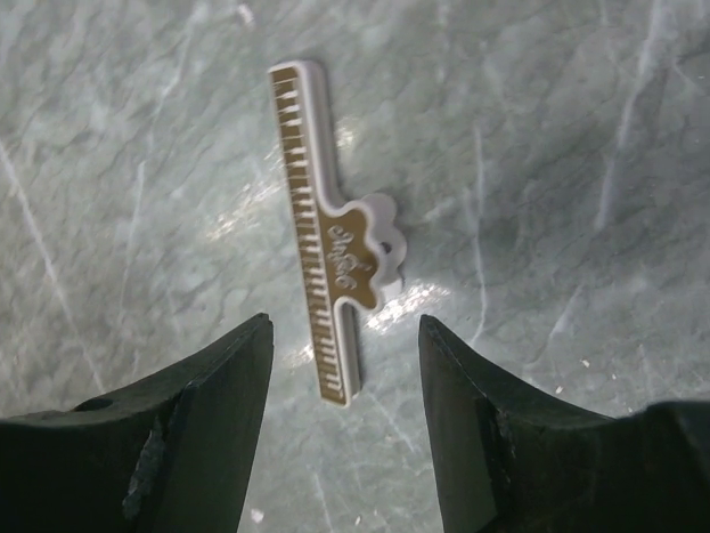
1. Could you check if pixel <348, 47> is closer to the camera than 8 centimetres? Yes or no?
no
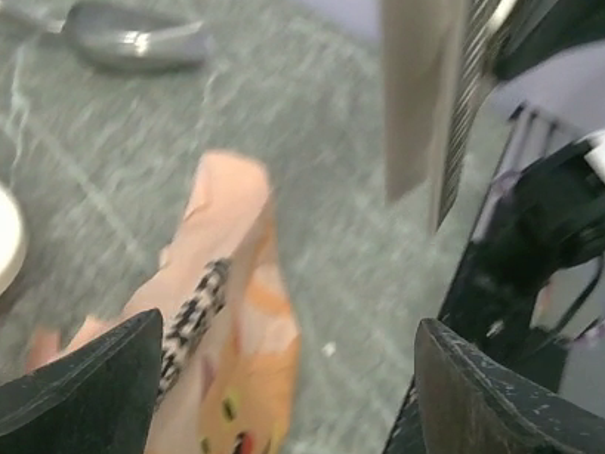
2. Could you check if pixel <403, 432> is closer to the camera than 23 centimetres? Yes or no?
no
